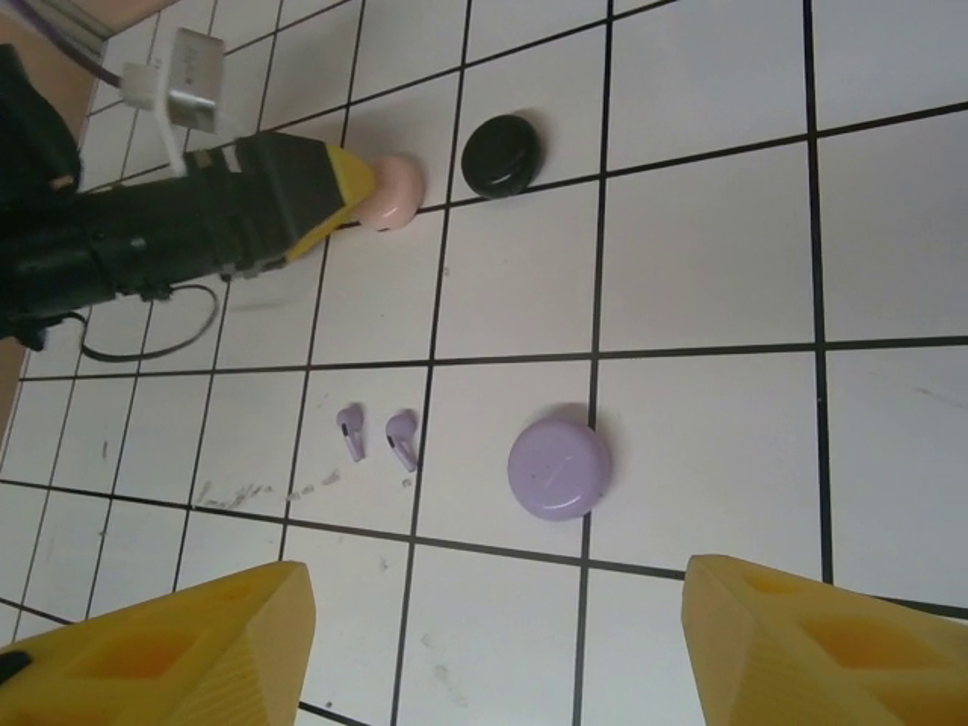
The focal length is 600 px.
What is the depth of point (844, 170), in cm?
26.3
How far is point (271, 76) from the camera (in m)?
0.501
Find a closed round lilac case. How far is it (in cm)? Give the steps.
Position in the image: (558, 469)
Edge pixels: (529, 513), (588, 425)
Size in the image = sqrt((588 - 529)^2 + (513 - 425)^2) = 106 px
Actual size: about 5.0 cm
Distance from the camera = focal length * actual size / size in the image = 600 * 5.0 / 106 = 28.3 cm
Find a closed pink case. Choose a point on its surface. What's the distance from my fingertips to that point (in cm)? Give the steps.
Where the fingertips would meet: at (496, 589), depth: about 9.3 cm
Closed pink case: at (394, 192), depth: about 37.0 cm
Forward = object depth - fingertip depth = 37.0 - 9.3 = 27.7 cm
Right of the fingertips: about -5.8 cm
Down from the fingertips: about -14.4 cm
Straight-line distance = sqrt(forward^2 + right^2 + down^2) = sqrt(27.7^2 + (-5.8)^2 + (-14.4)^2) = 31.8 cm
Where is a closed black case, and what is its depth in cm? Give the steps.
Position in the image: (501, 155)
Edge pixels: (471, 189), (535, 125)
Size in the image = sqrt((535 - 471)^2 + (189 - 125)^2) = 91 px
Actual size: about 4.9 cm
Distance from the camera = focal length * actual size / size in the image = 600 * 4.9 / 91 = 32.3 cm
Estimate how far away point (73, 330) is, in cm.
57.1
